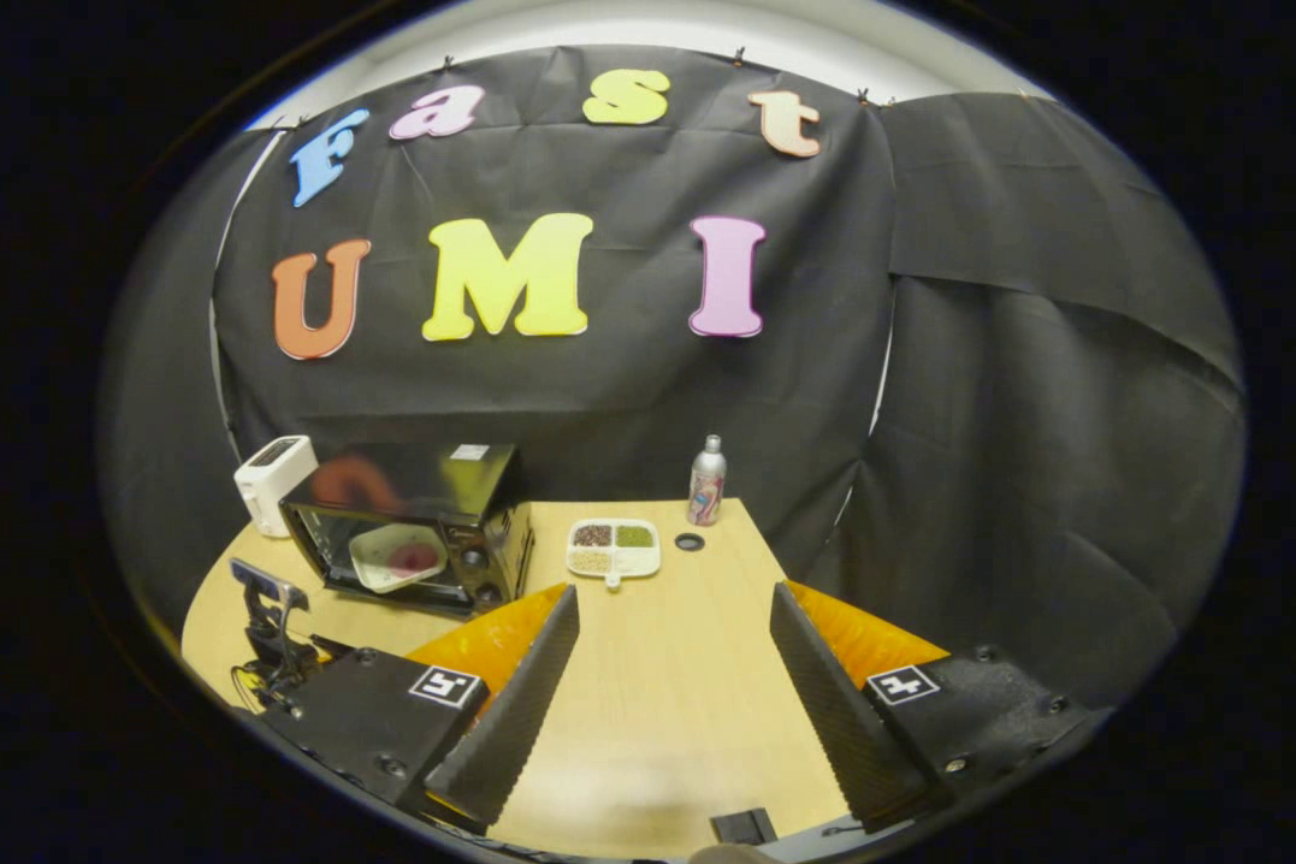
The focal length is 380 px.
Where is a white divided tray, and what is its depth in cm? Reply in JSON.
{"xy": [598, 561], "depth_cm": 58.9}
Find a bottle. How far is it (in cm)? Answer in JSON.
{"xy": [710, 467], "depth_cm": 69.9}
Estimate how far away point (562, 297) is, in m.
0.719
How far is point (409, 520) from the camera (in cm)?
37.5
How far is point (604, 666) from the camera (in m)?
0.404
